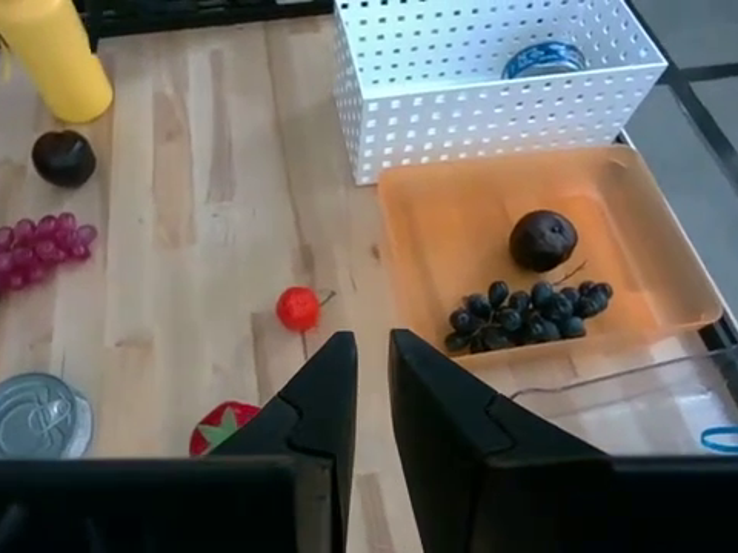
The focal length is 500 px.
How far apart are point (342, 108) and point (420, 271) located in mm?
202

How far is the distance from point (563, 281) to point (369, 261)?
0.610ft

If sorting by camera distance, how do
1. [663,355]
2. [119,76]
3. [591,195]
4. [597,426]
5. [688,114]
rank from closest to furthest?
[597,426], [663,355], [591,195], [119,76], [688,114]

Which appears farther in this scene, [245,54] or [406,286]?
[245,54]

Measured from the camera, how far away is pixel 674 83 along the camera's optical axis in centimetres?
192.6

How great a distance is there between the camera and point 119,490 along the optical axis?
0.033 metres

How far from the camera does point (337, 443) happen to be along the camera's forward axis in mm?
62

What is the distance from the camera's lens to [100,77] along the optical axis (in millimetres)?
529

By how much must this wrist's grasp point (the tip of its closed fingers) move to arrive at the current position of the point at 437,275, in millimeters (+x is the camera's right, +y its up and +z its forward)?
(62, 19, 374)

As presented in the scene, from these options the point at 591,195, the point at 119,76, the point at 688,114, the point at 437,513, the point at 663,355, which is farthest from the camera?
the point at 688,114

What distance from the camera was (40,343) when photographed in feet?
1.387

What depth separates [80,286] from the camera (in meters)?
0.451

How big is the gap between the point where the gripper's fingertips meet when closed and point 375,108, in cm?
36.1

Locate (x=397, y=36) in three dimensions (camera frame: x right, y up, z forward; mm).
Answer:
(30, 257, 533)

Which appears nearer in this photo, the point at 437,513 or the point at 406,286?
the point at 437,513

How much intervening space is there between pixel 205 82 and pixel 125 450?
0.423m

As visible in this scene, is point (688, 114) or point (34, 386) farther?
point (688, 114)

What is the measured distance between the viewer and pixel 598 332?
0.468m

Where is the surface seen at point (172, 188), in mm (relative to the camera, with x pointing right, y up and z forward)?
(-206, 93, 511)

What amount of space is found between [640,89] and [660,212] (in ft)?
0.392

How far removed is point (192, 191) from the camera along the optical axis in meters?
0.511

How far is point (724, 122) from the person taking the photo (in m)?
1.846

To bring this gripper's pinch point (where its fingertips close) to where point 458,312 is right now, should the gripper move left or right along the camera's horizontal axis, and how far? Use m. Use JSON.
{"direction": "right", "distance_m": 0.072}

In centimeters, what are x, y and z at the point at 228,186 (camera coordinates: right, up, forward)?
(-14.8, 9.5, 51.6)

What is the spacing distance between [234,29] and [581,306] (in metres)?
0.532

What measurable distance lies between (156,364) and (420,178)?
293 mm

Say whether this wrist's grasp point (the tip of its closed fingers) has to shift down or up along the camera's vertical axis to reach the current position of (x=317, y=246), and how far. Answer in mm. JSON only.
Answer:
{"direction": "up", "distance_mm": 48}
